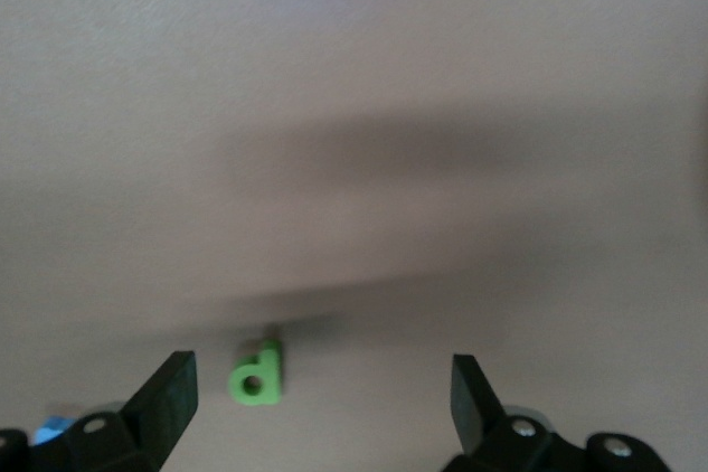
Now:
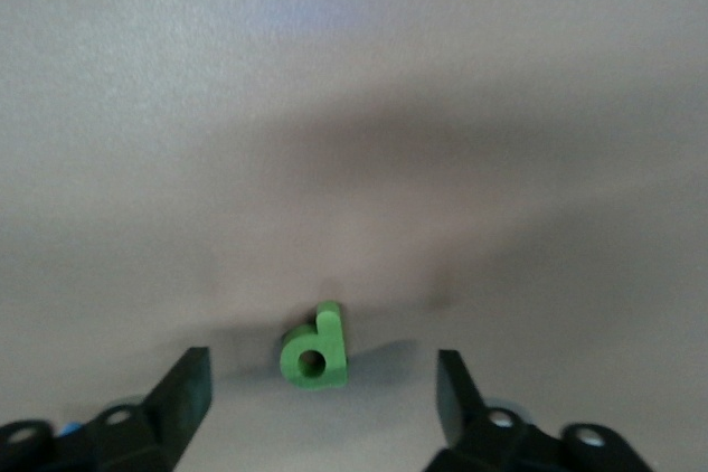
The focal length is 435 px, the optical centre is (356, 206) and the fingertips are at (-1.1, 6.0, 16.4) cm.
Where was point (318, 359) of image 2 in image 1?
[258, 383]
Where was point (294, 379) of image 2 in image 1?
[237, 395]
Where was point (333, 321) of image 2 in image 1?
[273, 355]
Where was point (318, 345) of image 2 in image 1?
[258, 371]
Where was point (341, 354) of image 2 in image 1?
[276, 379]
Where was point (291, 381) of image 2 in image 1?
[234, 396]
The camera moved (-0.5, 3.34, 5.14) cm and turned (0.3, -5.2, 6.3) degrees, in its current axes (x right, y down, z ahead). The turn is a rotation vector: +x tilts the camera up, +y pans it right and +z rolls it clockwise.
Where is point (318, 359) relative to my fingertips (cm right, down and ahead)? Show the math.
In image 1: (258, 383)
Lens distortion: small
Without the rotation = (258, 383) rotated by (-0.3, 5.2, -6.3) degrees = (318, 391)
Parallax in y = 391 − 359 = 32 px
Pixels from centre = 391 − 206 = 185 px
Depth = (focal length × move down − pixels from centre × move ahead) / parallax = (435 × 3.34 − 185 × 5.14) / 32 = (1452.9 − 950.9) / 32 = 502 / 32 = 15.7 cm
Right of the camera = (x − centre x) × depth / focal length = (318 − 356) × 15.7 / 435 = -1.4 cm
Down from the camera = (y − centre y) × depth / focal length = (359 − 206) × 15.7 / 435 = 5.5 cm
From the fingertips = (right, down, depth) − fingertips = (-1.4, 5.5, 15.7) − (-1.1, 6.0, 16.4) = (-0.3, -0.5, -0.7) cm
Between the fingers? yes
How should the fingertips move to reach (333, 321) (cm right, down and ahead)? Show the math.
In image 1: (273, 355)
Lens distortion: small
Without the rotation = (273, 355) rotated by (-0.3, 5.2, -6.3) degrees = (330, 362)
Parallax in y = 362 − 321 = 41 px
Pixels from centre = 362 − 206 = 156 px
Depth = (focal length × move down − pixels from centre × move ahead) / parallax = (435 × 3.34 − 156 × 5.14) / 41 = (1452.9 − 801.84) / 41 = 651.06 / 41 = 15.9 cm
Right of the camera = (x − centre x) × depth / focal length = (333 − 356) × 15.9 / 435 = -0.8 cm
Down from the camera = (y − centre y) × depth / focal length = (321 − 206) × 15.9 / 435 = 4.2 cm
From the fingertips = (right, down, depth) − fingertips = (-0.8, 4.2, 15.9) − (-1.1, 6.0, 16.4) = (0.3, -1.8, -0.5) cm
Between the fingers? no
